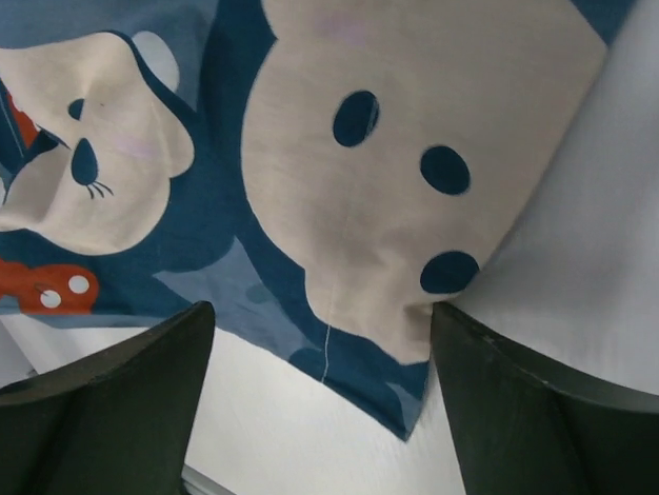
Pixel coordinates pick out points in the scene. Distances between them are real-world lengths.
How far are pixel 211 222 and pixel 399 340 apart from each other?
9.4 cm

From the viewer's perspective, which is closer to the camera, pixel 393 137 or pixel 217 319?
pixel 393 137

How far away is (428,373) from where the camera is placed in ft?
0.527

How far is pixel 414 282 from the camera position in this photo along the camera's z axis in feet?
0.455

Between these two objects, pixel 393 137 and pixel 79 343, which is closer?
pixel 393 137

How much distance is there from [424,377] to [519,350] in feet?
0.223

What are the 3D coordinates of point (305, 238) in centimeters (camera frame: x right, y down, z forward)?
(-0.9, -0.3, 15.4)

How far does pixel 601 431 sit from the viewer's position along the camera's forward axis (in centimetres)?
5.8

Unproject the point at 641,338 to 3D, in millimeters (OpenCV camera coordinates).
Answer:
(85, 25, 110)

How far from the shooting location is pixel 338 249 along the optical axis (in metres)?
0.149

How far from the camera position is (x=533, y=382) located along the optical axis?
0.257ft

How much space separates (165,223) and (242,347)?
8.4 cm

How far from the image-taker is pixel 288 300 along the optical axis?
181 millimetres

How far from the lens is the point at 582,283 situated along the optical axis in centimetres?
11.2

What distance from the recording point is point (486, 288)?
12.9 cm

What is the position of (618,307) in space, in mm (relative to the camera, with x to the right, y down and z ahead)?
(78, 16, 110)

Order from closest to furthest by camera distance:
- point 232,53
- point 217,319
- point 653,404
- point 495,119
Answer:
point 653,404 → point 495,119 → point 232,53 → point 217,319

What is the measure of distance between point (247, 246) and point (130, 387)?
9.7 centimetres

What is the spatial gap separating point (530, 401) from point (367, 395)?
11.4cm

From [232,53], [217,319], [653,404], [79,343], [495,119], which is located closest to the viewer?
[653,404]

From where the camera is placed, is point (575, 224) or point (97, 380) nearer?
point (97, 380)

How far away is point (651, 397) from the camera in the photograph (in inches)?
2.74
